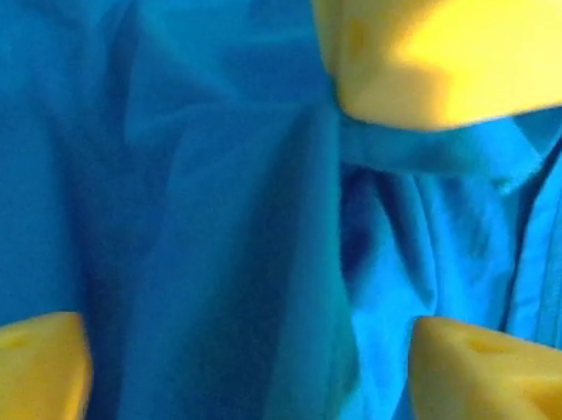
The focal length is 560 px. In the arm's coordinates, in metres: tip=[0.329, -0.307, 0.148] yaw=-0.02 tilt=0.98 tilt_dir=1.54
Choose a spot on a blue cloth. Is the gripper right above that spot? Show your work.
Blue cloth: pixel (89, 123)
Where the gripper would land: (238, 402)
Gap right in the image ≈ -0.068 m
Gap up in the image ≈ 0.113 m
Image right, in the arm's axes = (cos(yaw), sin(yaw)) = (cos(-0.02), sin(-0.02)) = (1.000, -0.020)
Image up, in the arm's axes = (-sin(yaw), cos(yaw)) = (0.020, 1.000)
Move = gap right × image right + gap up × image up = -0.068 × (1.000, -0.020) + 0.113 × (0.020, 1.000) = (-0.066, 0.114) m
Target = tip + move = (0.329, -0.307) + (-0.066, 0.114) = (0.263, -0.193) m
Length of the move = √((-0.066)² + 0.114²) = 0.132 m
Lined up (within 0.02 m)? 0.132 ≥ 0.02, so no
